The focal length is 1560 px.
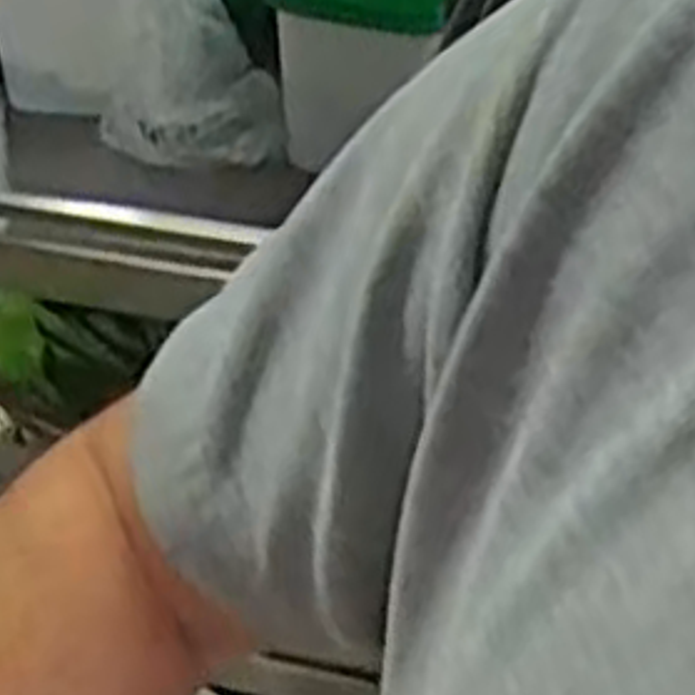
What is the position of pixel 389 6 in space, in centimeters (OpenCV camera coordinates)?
(2.4, -19.4, 89.0)

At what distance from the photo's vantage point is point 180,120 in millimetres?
896

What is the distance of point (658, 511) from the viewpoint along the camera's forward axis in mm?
241

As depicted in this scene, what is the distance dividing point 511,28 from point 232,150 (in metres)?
0.629

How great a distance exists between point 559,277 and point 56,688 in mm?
174

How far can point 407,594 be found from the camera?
0.306 meters

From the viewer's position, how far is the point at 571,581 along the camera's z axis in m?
0.253

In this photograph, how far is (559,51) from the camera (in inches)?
10.68

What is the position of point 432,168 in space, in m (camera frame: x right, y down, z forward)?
(0.015, -0.033, 0.289)

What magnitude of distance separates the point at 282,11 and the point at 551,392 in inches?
25.02

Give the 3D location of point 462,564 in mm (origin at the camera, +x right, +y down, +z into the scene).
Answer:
(20, 39, 286)

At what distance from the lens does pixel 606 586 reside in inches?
9.68

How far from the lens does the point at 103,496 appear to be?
1.292ft

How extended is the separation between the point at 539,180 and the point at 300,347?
0.086m

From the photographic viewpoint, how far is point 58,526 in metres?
0.388

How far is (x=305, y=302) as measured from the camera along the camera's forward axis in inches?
13.07

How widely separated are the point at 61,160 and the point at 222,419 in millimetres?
655
